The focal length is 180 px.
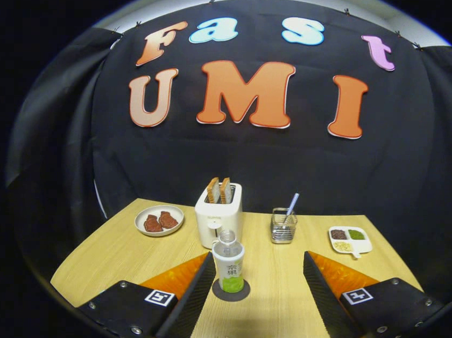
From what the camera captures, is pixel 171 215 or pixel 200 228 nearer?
pixel 200 228

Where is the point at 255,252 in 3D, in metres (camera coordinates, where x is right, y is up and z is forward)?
(0.079, -0.283, 0.458)

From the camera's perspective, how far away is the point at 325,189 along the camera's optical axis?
63.3 cm

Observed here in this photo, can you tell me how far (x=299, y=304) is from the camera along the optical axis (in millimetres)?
256

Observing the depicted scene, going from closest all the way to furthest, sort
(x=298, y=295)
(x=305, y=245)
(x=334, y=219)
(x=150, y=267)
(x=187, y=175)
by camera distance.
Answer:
(x=298, y=295), (x=150, y=267), (x=305, y=245), (x=334, y=219), (x=187, y=175)

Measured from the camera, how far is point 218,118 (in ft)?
2.15

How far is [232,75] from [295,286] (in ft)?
2.66

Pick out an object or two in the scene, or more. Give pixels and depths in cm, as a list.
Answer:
- dark coaster (233, 296): 29.8 cm
- bottle (228, 262): 25.2 cm
- toaster (218, 215): 42.6 cm

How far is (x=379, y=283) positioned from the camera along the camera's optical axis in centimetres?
4.7

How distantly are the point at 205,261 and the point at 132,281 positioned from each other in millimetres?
401

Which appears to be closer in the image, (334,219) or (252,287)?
(252,287)

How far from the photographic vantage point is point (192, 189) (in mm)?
797

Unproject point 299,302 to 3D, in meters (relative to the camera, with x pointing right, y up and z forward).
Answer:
(0.148, -0.350, 0.260)

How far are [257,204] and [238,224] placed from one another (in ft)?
0.88

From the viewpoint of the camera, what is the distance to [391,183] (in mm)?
533

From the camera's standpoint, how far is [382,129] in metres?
0.49

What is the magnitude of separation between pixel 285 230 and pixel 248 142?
0.38 metres

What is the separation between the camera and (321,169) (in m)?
0.61
